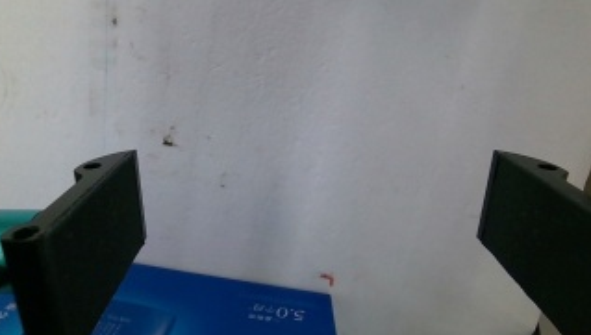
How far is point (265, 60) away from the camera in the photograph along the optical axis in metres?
0.229

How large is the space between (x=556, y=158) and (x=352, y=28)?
145mm

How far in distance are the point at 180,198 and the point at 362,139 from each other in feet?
0.386

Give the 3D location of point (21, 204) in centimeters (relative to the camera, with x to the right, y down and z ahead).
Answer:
(-17.7, 2.4, 24.8)

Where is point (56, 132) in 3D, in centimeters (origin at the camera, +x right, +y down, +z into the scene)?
(-14.7, -2.2, 23.7)

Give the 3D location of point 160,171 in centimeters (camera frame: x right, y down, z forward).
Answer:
(-8.4, 0.2, 24.4)

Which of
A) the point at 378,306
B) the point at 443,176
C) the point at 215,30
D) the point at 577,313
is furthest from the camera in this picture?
the point at 378,306

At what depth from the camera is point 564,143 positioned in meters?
0.244

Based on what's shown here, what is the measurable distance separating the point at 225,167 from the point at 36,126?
11.9 cm

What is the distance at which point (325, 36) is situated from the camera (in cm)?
22.6

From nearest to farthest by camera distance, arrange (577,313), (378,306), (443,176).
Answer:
(577,313) → (443,176) → (378,306)

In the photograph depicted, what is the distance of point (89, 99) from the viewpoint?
0.232 meters

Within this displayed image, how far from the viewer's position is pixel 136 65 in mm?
228

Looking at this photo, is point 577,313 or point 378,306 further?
point 378,306

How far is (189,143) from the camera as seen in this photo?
0.240 m

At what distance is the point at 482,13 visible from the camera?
225 mm

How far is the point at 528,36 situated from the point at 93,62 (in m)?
0.249

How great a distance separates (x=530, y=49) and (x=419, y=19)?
6.5 cm

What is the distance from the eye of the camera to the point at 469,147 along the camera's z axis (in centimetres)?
24.4

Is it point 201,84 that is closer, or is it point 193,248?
point 201,84

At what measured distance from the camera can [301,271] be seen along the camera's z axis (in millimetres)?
262

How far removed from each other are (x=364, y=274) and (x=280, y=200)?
0.074m

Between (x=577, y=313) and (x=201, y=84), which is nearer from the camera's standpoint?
(x=577, y=313)
